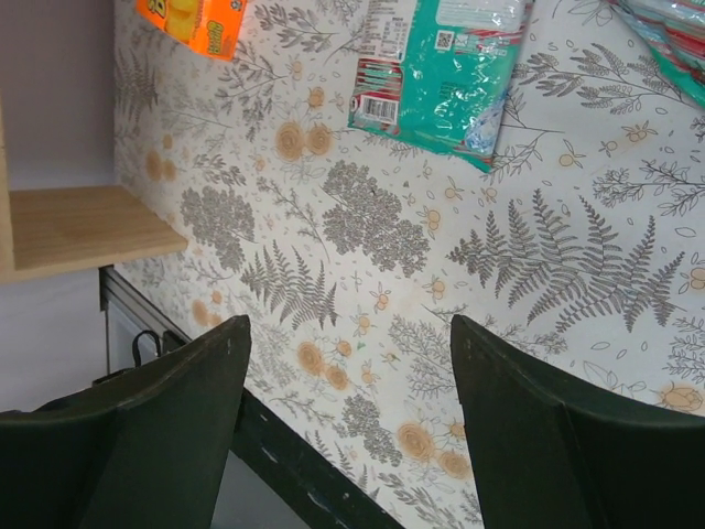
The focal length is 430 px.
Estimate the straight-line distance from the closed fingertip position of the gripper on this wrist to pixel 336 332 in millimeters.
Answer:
315

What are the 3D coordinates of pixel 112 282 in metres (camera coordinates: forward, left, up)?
(0.787, 0.440, -0.024)

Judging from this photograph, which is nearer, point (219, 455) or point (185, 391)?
point (185, 391)

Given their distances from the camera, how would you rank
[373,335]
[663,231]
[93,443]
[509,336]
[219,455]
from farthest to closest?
1. [373,335]
2. [509,336]
3. [663,231]
4. [219,455]
5. [93,443]

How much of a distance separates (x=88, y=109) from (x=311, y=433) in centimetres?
57.3

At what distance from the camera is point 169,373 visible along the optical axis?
0.303 feet

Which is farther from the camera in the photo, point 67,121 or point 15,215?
point 67,121

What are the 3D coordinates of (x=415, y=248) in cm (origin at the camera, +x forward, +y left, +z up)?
(37.9, -5.5, 1.8)

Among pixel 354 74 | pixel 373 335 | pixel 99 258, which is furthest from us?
pixel 99 258

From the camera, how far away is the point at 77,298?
781 millimetres

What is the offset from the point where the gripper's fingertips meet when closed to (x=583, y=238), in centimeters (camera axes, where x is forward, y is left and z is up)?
(14.6, -16.0, 4.0)

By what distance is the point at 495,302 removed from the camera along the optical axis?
0.345m

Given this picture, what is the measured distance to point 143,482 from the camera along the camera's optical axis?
0.075 meters

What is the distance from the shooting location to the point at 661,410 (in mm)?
74

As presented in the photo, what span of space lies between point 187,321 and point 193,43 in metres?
0.380

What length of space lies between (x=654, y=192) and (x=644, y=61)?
0.078m

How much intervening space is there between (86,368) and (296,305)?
62.0 centimetres

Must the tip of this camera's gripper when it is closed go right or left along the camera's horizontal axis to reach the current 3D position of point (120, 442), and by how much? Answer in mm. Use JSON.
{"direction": "left", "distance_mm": 35}

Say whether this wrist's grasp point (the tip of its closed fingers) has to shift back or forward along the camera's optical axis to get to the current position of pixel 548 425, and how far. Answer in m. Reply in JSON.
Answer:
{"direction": "back", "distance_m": 0.075}

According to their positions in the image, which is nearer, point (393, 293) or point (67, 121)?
point (393, 293)

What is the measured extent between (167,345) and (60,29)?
47.0 centimetres

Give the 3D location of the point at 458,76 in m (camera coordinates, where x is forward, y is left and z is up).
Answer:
(0.301, -0.074, 0.135)

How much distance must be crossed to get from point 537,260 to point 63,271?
1.619 ft

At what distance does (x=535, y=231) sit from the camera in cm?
31.4

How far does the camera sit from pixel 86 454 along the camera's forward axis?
2.34 inches

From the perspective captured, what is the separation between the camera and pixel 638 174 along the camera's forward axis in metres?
0.269

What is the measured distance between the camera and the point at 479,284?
35.0 centimetres
